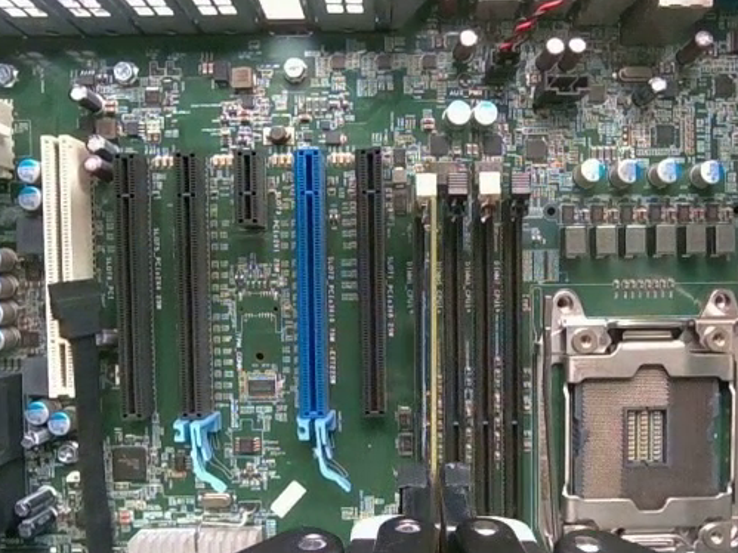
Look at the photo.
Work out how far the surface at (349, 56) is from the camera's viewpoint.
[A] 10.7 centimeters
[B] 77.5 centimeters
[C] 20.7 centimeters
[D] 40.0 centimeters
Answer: C
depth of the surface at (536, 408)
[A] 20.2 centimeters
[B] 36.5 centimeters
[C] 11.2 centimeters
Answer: A
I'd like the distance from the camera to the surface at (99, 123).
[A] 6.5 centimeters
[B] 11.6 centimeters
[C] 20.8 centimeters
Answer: C
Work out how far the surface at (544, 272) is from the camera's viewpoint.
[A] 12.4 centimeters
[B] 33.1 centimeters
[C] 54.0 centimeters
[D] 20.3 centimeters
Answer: D
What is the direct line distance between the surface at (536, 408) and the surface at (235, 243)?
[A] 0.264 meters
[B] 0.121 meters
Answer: B
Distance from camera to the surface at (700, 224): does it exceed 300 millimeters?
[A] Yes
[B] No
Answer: B
